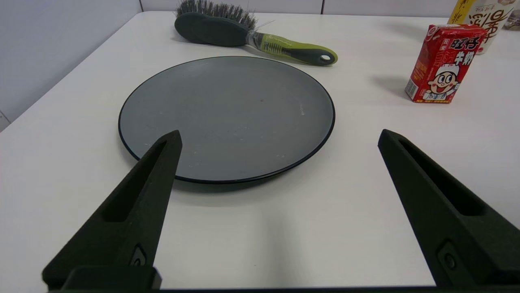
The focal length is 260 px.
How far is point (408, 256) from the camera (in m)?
0.18
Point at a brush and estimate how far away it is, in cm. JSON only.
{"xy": [215, 23], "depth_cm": 41.5}
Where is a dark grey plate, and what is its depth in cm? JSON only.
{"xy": [248, 108], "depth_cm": 30.1}
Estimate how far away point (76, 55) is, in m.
0.40
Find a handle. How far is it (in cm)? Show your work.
Position in the image: (313, 54)
Edges: (246, 38), (337, 60)
Span in pixels = √((337 - 246)² + (60 - 38)²) = 94 px
Physical span ≈ 14.8 cm
Distance = focal length × physical span / span in pixels = 260 × 14.8 / 94 = 40.9 cm
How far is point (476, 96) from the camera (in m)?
0.34
